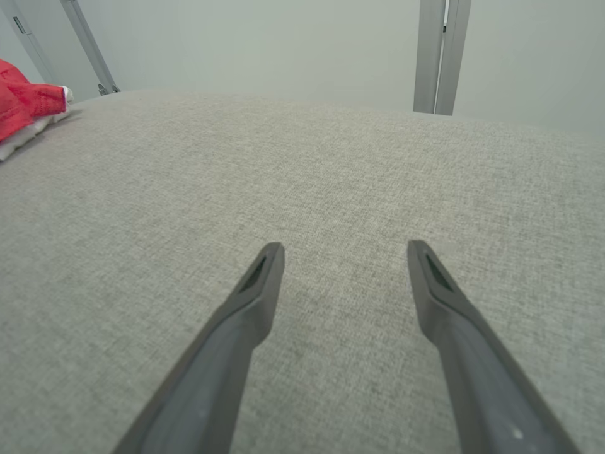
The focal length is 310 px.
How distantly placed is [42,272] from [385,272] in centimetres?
15.6

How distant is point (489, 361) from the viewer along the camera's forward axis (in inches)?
2.39

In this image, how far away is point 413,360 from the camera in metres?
0.091

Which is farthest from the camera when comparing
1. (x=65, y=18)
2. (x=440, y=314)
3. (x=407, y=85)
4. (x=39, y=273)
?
(x=65, y=18)

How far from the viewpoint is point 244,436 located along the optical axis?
8.5 centimetres

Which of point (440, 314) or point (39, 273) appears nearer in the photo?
point (440, 314)

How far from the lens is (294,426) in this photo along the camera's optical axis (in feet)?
0.277

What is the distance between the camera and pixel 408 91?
53.4 centimetres

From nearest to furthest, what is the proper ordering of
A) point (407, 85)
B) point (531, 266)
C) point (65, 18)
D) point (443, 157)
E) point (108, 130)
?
1. point (531, 266)
2. point (443, 157)
3. point (108, 130)
4. point (407, 85)
5. point (65, 18)

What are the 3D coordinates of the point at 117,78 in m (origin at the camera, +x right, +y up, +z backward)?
(-0.565, 0.456, -0.993)

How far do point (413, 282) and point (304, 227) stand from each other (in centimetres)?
6.4

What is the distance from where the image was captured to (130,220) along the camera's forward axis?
17.1 cm

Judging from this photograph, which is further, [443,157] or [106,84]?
[106,84]

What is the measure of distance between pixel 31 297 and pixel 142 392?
8.1cm

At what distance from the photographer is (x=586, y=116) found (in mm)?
404

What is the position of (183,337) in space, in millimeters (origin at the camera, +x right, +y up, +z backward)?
(-41, -38, -112)

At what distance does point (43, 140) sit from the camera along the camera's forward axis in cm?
29.8

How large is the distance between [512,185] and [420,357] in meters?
0.110

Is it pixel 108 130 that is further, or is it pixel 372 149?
pixel 108 130

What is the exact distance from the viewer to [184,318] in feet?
0.385

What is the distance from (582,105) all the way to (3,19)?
1.065m

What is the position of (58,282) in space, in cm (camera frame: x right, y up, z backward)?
(-10.7, -2.4, -14.5)

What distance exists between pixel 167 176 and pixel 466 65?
0.480 m
